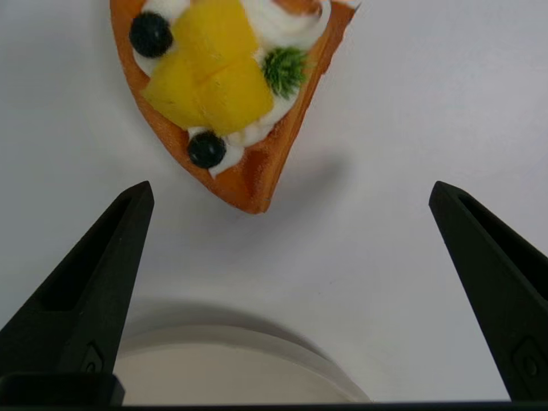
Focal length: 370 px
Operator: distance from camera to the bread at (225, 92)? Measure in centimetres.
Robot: 11.0 cm
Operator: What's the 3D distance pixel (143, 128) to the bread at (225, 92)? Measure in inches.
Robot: 3.0 in
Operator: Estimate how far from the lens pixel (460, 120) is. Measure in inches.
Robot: 6.5 in
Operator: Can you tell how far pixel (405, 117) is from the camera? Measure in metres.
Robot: 0.165 m
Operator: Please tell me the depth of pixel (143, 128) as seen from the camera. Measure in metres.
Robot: 0.171 m
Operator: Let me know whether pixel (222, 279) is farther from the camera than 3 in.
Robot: yes
